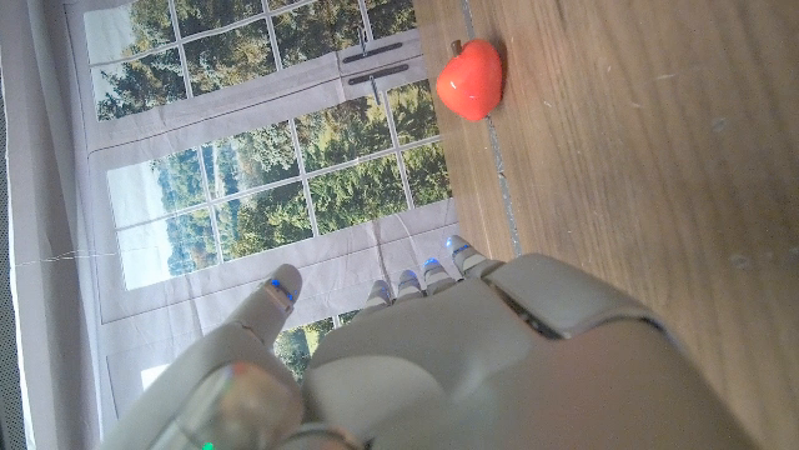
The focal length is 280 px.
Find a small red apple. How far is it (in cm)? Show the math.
Location: (470, 79)
Endpoints: (452, 60), (497, 102)
Span in pixels = √((497 - 452)² + (102 - 60)²) = 62 px
Real span ≈ 5.2 cm
Depth = focal length × real span / span in pixels = 280 × 5.2 / 62 = 23.5 cm
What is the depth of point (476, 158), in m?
0.366
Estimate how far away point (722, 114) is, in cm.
9.6
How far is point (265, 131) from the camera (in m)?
0.573
